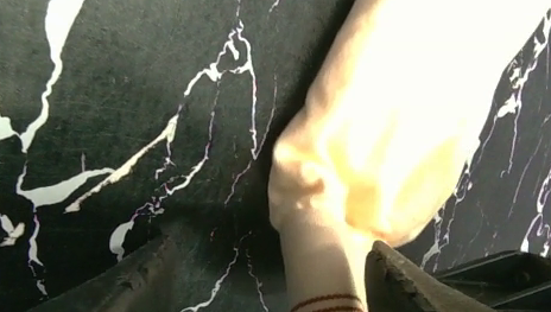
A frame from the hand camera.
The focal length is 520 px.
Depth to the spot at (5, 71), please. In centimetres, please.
The spot at (5, 71) sits about 11 cm away.
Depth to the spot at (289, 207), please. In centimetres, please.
The spot at (289, 207) sits about 16 cm away.
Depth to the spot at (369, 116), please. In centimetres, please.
The spot at (369, 116) sits about 17 cm away.
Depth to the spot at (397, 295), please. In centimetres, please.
The spot at (397, 295) sits about 11 cm away.
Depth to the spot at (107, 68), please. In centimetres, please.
The spot at (107, 68) sits about 12 cm away.
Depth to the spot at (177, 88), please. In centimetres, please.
The spot at (177, 88) sits about 13 cm away.
